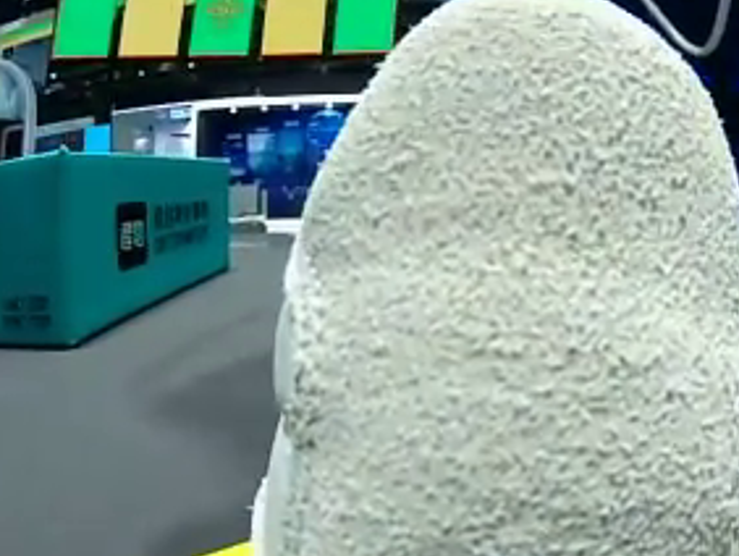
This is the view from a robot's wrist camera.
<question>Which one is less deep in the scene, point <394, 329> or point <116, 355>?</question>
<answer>point <394, 329></answer>
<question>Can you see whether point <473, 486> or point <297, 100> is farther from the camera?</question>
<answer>point <297, 100></answer>
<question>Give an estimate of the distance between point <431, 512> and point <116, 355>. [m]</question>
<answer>0.357</answer>
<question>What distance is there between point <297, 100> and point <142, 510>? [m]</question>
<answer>5.966</answer>
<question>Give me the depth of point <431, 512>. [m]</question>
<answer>0.059</answer>
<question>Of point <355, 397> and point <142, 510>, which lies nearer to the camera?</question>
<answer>point <355, 397></answer>
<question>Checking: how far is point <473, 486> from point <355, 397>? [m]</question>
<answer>0.017</answer>
